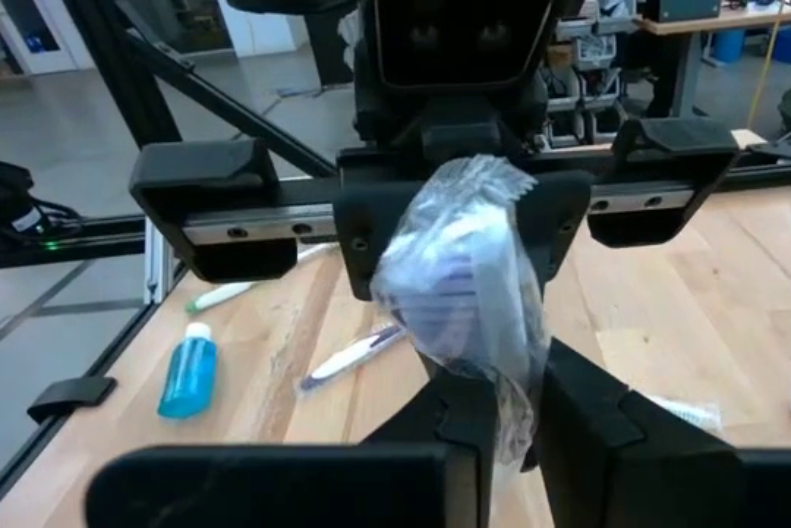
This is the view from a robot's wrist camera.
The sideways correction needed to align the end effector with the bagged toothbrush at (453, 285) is 0.012 m left.
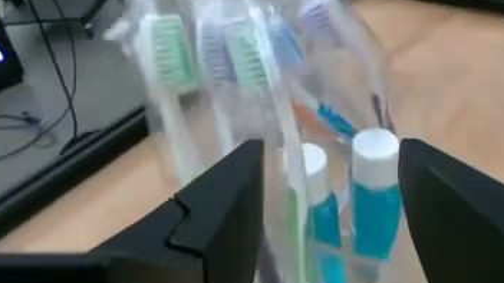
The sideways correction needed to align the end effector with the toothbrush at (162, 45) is 0.059 m left.
